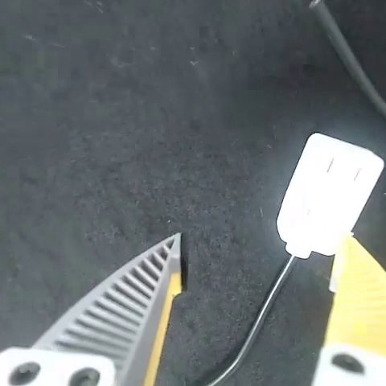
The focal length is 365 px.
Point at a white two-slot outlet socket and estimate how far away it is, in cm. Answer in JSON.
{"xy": [329, 197], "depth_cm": 15.7}
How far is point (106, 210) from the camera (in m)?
0.19
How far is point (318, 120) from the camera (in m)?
0.17
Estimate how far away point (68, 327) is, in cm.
8.6
